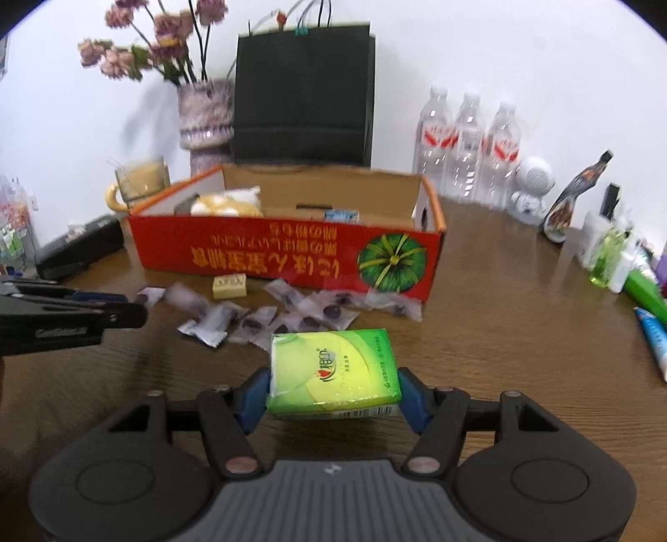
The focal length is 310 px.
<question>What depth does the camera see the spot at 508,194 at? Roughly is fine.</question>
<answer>532 millimetres</answer>
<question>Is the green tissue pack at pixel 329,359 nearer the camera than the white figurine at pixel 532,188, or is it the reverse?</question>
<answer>the green tissue pack</answer>
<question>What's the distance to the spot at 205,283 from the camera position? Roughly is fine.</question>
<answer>296 millimetres</answer>
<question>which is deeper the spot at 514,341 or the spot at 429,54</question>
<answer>the spot at 429,54</answer>
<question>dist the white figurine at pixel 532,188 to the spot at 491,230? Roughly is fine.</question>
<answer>163 millimetres</answer>
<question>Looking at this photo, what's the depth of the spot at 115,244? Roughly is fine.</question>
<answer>356 millimetres</answer>
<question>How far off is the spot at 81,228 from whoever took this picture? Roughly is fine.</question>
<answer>327 millimetres</answer>
